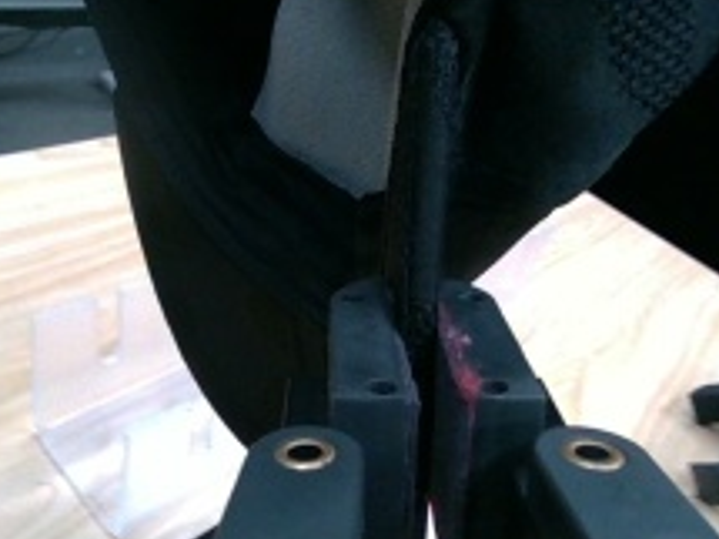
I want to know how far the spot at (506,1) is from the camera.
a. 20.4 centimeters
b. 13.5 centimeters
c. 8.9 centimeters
c. 8.9 centimeters
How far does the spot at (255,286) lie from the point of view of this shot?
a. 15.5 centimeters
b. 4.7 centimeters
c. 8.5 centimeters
a. 15.5 centimeters
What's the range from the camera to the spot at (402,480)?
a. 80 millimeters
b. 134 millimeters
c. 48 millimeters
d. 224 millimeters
a. 80 millimeters
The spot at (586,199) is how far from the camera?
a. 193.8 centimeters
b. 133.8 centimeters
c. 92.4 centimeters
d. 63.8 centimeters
d. 63.8 centimeters
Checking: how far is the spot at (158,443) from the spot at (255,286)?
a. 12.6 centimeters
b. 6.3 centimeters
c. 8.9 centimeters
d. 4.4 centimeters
a. 12.6 centimeters
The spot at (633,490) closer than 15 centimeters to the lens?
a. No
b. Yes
b. Yes
